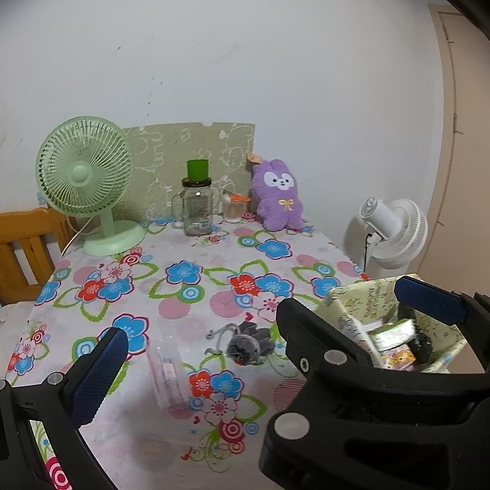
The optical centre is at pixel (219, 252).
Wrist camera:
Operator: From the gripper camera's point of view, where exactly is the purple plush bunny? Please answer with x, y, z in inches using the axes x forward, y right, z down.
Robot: 23.3, 5.7, -7.0
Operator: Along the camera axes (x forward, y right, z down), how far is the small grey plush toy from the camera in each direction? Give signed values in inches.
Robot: 10.6, 1.1, 3.8
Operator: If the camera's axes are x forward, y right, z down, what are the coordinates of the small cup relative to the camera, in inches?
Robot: 24.9, 1.2, -5.9
